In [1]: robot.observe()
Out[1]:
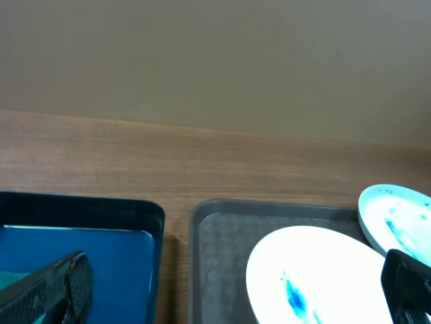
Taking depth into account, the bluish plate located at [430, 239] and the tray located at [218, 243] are 30 cm apart.
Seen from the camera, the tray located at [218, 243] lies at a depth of 34 cm.
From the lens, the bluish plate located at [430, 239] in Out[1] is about 38 cm away.
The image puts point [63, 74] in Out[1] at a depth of 53 cm.
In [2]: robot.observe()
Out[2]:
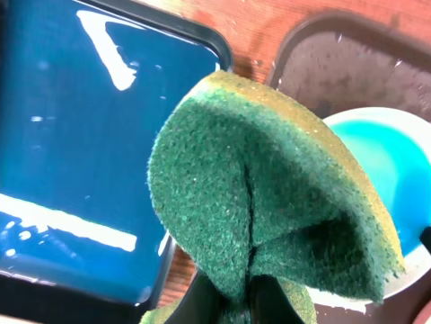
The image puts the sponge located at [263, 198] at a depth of 7 cm.
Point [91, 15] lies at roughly 23 cm from the camera.
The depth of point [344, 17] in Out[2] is 21 cm.
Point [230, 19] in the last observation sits 23 cm from the camera.
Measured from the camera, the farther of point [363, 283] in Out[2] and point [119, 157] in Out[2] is point [119, 157] in Out[2].
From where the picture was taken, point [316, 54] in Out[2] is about 23 cm away.
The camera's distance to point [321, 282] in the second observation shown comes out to 7 cm.
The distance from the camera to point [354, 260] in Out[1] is 33 cm.
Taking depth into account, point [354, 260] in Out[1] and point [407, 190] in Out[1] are 20 cm apart.
